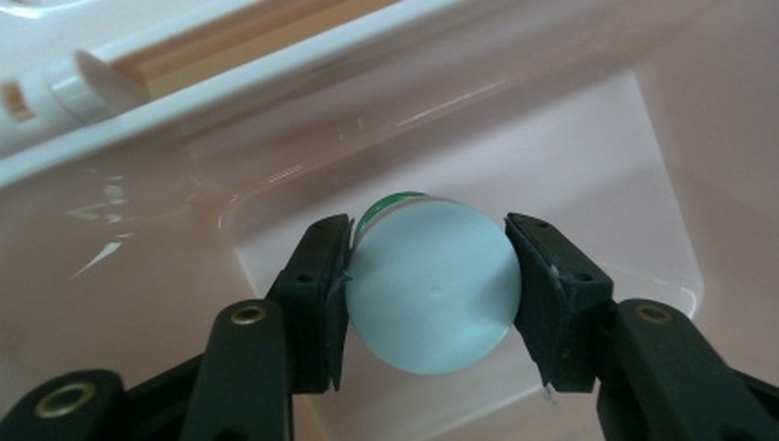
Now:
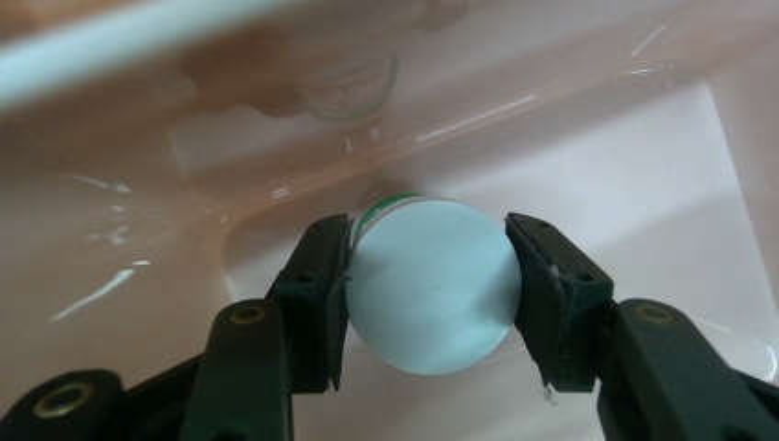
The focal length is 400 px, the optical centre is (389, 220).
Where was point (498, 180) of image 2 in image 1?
[466, 159]
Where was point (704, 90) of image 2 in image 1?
[630, 77]
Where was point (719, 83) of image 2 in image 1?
[642, 70]
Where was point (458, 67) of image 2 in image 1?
[428, 63]
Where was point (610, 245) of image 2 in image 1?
[561, 210]
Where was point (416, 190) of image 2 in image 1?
[399, 167]
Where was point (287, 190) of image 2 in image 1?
[287, 172]
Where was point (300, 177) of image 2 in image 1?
[298, 161]
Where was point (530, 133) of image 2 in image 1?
[490, 118]
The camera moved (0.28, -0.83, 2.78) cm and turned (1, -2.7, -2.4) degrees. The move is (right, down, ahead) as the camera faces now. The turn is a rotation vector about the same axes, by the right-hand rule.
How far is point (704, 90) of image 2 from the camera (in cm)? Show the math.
Same point in image 1: (630, 77)
Lens distortion: small
Without the rotation = (630, 77) rotated by (-1, 2.7, 2.4) degrees = (661, 91)
Shift in x = 661 − 704 = -43 px
Pixels from centre = 661 − 389 = 272 px
Depth = (focal length × move right − pixels from centre × move ahead) / shift = (400 × 0.28 − 272 × 2.78) / (-43) = (112 − 756.16) / (-43) = -644.16 / (-43) = 15.0 cm
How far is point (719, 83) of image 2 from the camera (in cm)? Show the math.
Same point in image 1: (642, 70)
Lens distortion: small
Without the rotation = (642, 70) rotated by (-1, 2.7, 2.4) degrees = (674, 85)
Shift in x = 674 − 719 = -45 px
Pixels from centre = 674 − 389 = 285 px
Depth = (focal length × move right − pixels from centre × move ahead) / shift = (400 × 0.28 − 285 × 2.78) / (-45) = (112 − 792.3) / (-45) = -680.3 / (-45) = 15.1 cm
